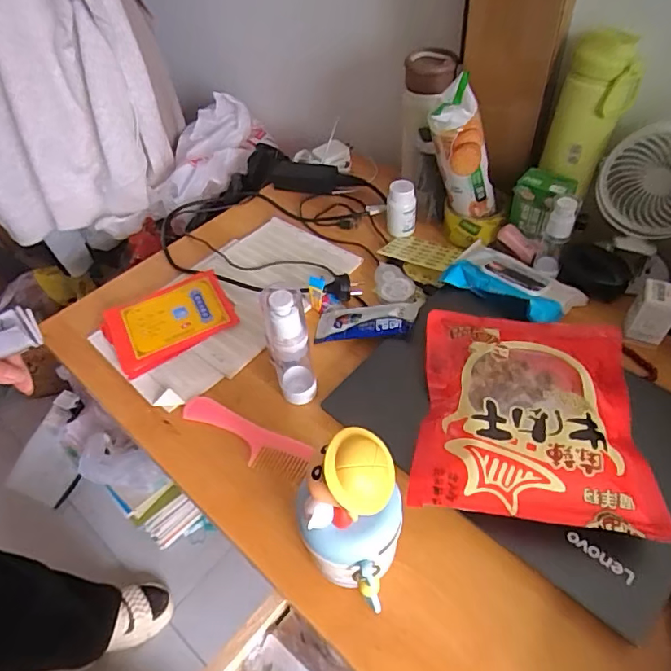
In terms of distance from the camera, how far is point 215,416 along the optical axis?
1.854 ft

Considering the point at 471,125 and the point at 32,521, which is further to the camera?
the point at 32,521

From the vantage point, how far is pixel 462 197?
2.205ft

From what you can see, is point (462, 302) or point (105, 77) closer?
point (462, 302)

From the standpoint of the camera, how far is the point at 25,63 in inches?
31.79

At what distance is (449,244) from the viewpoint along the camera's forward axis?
0.73 metres

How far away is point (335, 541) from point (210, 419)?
24.6 cm

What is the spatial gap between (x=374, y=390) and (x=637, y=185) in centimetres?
40.8

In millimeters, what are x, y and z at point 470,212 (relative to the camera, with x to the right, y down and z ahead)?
(184, -168, 687)

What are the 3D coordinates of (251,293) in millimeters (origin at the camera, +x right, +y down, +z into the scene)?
(-114, -57, 681)

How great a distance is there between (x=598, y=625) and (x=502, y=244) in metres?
0.46

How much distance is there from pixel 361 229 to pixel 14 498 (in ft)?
4.15

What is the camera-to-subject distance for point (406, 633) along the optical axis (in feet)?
1.37

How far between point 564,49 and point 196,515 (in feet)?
3.87

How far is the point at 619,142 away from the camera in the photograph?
616 millimetres

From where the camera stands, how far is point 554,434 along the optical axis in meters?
0.46

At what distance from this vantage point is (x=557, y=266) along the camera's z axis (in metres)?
0.65

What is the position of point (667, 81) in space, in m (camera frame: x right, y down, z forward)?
(0.381, -0.292, 0.579)

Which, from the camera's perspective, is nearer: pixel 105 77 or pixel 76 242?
pixel 105 77

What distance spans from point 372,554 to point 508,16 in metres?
0.62

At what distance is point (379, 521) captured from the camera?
0.37 metres

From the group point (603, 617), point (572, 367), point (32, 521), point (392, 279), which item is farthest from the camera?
point (32, 521)

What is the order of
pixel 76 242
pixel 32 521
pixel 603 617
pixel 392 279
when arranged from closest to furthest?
pixel 603 617, pixel 392 279, pixel 76 242, pixel 32 521
